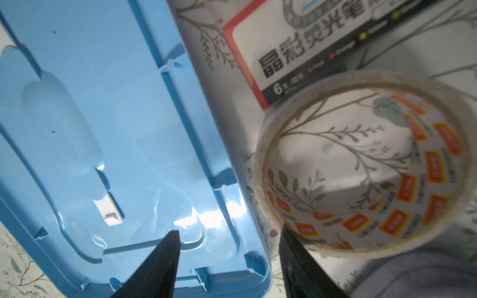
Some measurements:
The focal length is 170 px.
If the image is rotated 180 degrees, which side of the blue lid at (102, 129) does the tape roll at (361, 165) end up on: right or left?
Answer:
Left.
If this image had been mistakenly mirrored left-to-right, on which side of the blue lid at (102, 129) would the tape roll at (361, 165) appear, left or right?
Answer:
Left.
